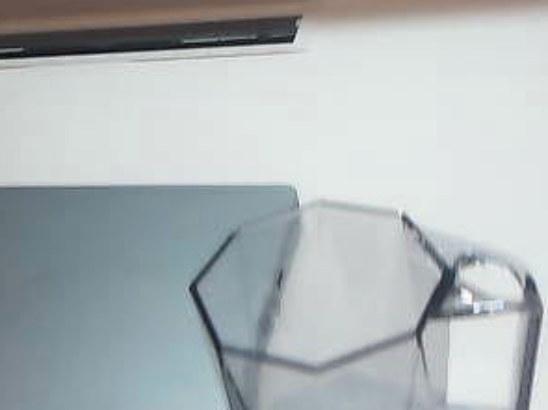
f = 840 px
What's the range from the camera to the spot at pixel [495, 294]? Tell me briefly.
I'd say 39.1 cm.
Of the spot at pixel [301, 171] and the spot at pixel [342, 73], which lies nearer to the camera? Tell me briefly.
Pretty sure it's the spot at pixel [301, 171].
Is it the case that the spot at pixel [294, 373] is closer to the camera than the spot at pixel [166, 56]?
Yes
Given 39 cm, is the spot at pixel [467, 108] nearer the camera than that?
No
